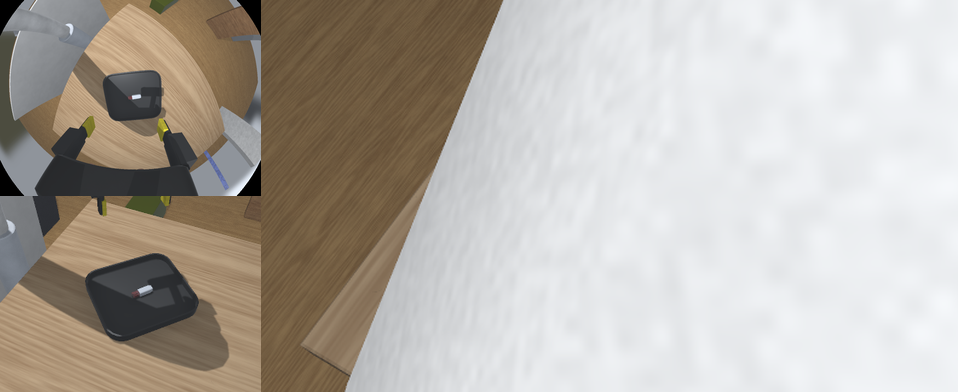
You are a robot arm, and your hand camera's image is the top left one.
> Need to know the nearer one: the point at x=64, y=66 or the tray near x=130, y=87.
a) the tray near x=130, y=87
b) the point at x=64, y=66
a)
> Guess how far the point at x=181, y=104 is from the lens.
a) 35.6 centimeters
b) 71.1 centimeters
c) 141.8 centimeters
a)
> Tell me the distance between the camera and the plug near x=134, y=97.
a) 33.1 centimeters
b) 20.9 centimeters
a)
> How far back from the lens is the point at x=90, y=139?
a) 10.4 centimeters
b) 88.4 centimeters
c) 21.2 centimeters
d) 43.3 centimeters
d)
